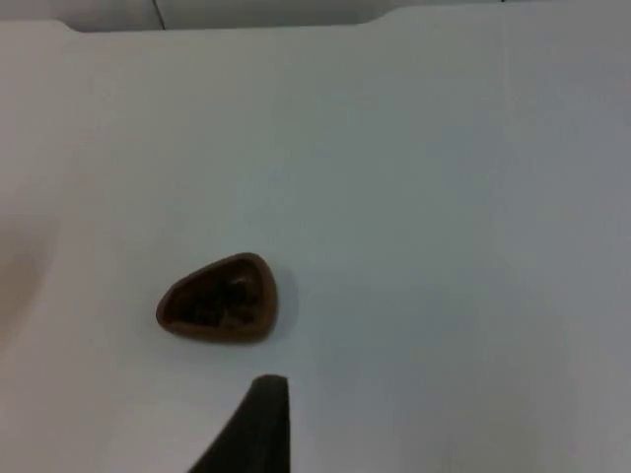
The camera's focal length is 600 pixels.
Compared with the spot at (619, 50), is the spot at (110, 335) farther from the camera? Format: JSON
Answer:
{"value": false}
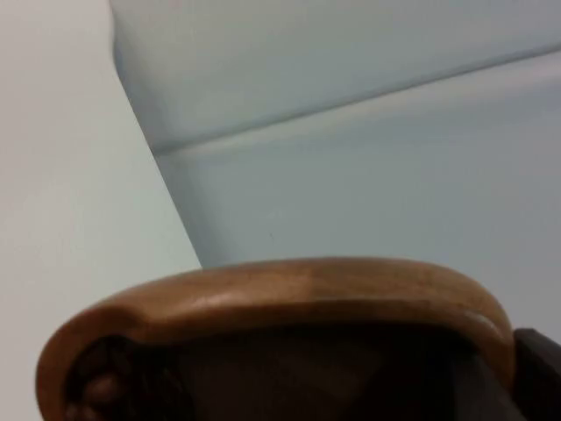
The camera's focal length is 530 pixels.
Compared with the spot at (517, 332), is the spot at (351, 153) farther from the camera? Format: JSON
Answer:
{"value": true}
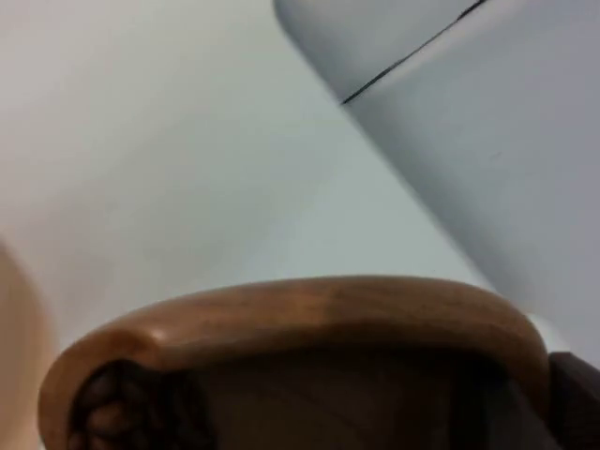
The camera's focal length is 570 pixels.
Compared with the spot at (304, 196), is the spot at (40, 191) farther from the camera? Format: JSON
Answer:
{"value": false}
